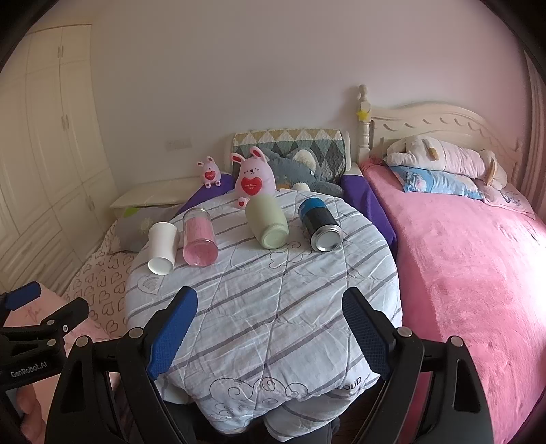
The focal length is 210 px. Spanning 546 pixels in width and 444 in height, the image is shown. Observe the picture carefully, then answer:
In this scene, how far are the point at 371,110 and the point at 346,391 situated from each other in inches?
53.64

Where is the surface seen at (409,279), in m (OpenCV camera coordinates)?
(0.449, 0.146, 0.551)

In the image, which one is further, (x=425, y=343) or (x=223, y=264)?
(x=223, y=264)

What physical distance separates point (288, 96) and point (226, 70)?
0.459 metres

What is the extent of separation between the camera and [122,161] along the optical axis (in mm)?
1596

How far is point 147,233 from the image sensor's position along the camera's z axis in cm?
112.4

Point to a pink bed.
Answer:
(478, 273)

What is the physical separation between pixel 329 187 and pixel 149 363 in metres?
1.043

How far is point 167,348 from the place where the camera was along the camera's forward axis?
7.3 centimetres

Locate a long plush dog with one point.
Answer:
(444, 159)

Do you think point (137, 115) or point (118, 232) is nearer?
point (118, 232)

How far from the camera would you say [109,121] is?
1.348m

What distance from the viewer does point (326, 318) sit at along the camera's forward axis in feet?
0.911

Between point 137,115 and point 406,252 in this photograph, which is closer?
point 406,252

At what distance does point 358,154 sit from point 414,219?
684mm

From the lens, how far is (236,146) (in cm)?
120.3

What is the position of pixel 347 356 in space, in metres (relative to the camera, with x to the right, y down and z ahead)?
(0.103, 0.160, 0.228)

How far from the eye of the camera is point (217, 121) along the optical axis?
4.252 feet

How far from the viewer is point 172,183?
5.196 feet
